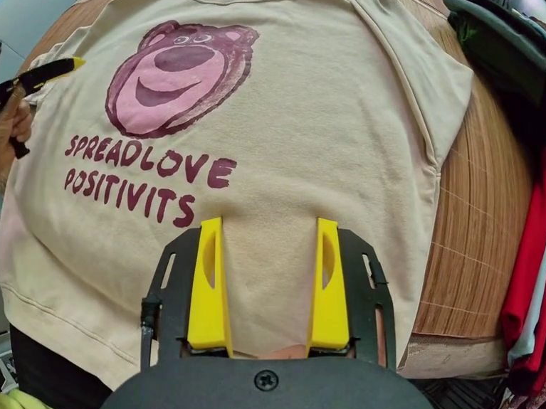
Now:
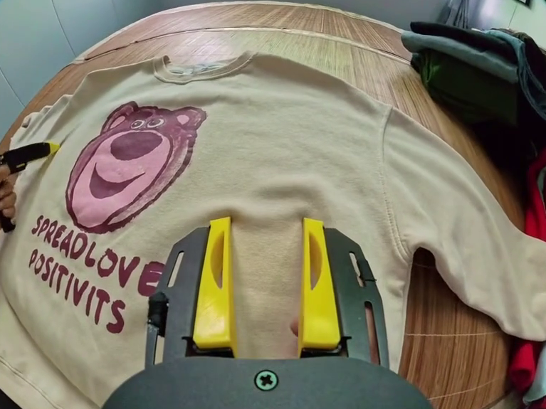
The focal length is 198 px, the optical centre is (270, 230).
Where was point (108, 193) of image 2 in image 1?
[161, 101]
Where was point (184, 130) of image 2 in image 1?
[236, 45]
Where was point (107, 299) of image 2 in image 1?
[172, 196]
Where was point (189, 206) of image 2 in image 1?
[254, 110]
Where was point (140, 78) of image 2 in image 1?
[172, 1]
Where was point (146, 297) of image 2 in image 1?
[216, 189]
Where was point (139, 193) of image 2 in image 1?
[199, 98]
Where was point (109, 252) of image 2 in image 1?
[170, 153]
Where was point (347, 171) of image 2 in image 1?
[389, 99]
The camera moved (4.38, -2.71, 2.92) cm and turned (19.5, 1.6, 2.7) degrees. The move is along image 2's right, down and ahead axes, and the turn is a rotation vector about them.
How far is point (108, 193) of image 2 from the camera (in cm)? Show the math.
Match in image 1: (161, 101)
Lens distortion: too large to triangulate
Depth by eye ≈ 15.8 cm
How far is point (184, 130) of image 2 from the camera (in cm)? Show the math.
Match in image 1: (236, 45)
Lens distortion: too large to triangulate
Depth by eye ≈ 18.9 cm
